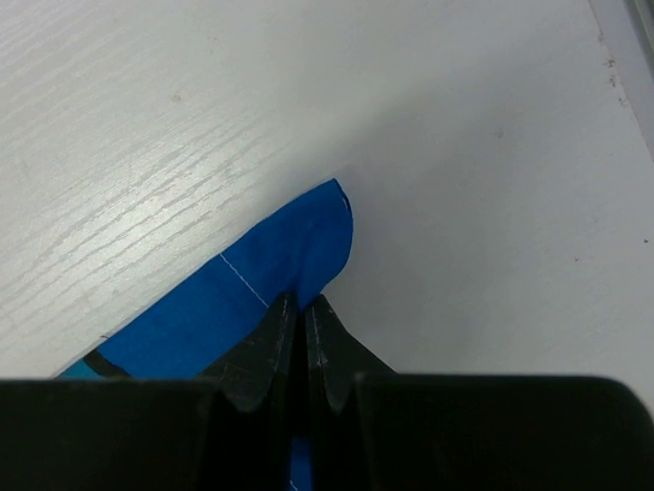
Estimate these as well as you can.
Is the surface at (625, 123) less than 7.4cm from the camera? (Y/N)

N

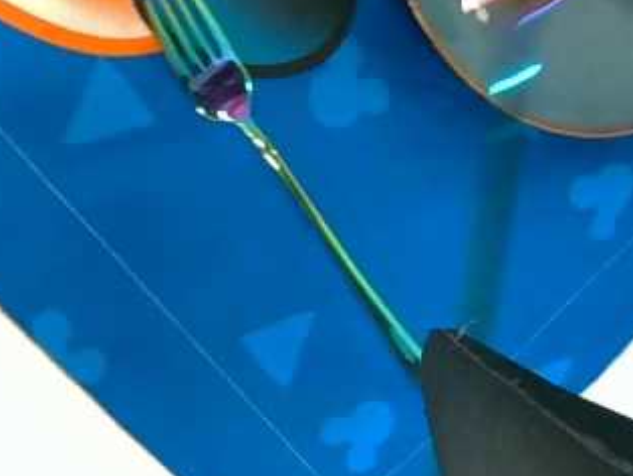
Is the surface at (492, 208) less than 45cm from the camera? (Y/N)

Y

